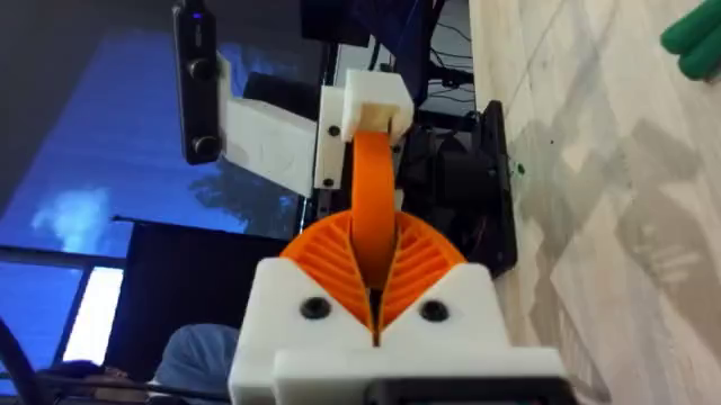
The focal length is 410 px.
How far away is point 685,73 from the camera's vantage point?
209mm

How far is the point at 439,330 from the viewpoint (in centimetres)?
13.0

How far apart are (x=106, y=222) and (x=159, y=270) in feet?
2.34

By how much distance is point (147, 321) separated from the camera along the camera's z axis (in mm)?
1532

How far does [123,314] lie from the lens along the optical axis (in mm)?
1532

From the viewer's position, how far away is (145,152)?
2.23 m

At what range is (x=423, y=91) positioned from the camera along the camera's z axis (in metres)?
0.85

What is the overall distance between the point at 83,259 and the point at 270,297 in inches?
90.97

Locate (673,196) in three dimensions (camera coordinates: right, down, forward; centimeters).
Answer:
(16.7, 0.0, 22.4)

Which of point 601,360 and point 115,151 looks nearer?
point 601,360

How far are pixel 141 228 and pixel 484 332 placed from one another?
180.1 cm

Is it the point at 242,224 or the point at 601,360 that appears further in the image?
the point at 242,224

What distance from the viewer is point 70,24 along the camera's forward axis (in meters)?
2.35

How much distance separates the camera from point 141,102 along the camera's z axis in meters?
2.29

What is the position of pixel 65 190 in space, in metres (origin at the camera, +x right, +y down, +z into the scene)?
(-1.516, -0.031, 2.080)

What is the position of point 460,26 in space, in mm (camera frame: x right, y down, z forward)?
(525, -952, 2295)

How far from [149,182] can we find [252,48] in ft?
3.10

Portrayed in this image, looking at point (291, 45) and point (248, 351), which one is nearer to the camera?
point (248, 351)

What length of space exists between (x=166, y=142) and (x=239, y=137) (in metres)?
2.21

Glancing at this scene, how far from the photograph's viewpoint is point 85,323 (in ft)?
6.29

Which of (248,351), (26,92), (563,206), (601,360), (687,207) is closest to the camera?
(248,351)

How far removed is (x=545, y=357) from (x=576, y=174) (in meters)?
0.24

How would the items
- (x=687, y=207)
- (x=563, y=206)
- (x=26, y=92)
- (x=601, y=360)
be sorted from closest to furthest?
(x=687, y=207), (x=601, y=360), (x=563, y=206), (x=26, y=92)
